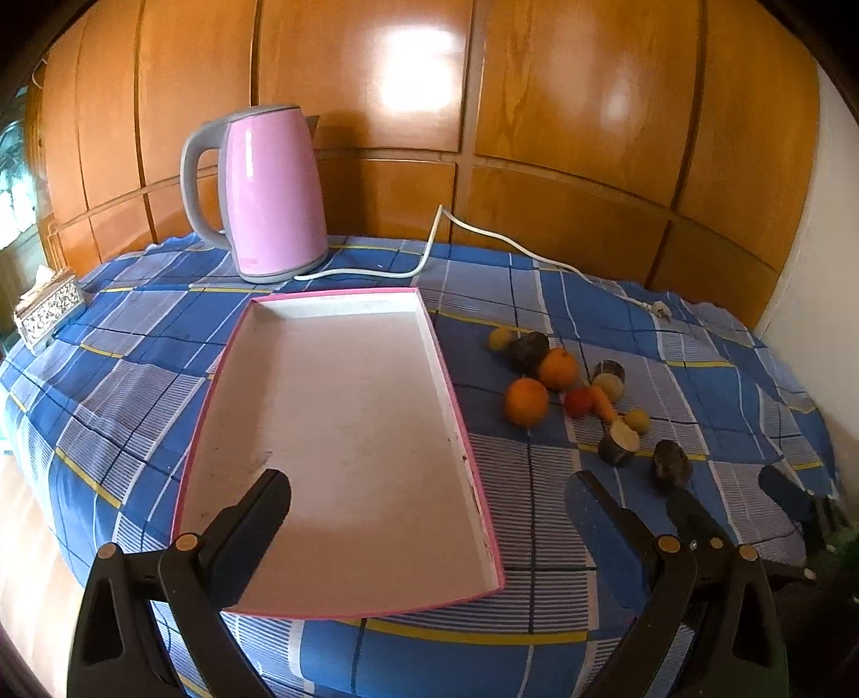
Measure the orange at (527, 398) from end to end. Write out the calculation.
True span ≈ 3.7 cm
Edge pixels: (518, 425), (534, 380)
Span in pixels = √((534 − 518)² + (425 − 380)²) = 48 px
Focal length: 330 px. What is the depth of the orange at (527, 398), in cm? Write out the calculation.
Distance = focal length × true span / span in pixels = 330 × 3.7 / 48 = 25.4 cm
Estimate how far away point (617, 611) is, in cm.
14.2
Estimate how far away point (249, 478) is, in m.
0.198
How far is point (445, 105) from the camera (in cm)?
37.8
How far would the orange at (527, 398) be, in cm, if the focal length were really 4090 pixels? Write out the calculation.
Distance = focal length × true span / span in pixels = 4090 × 3.7 / 48 = 315.3 cm
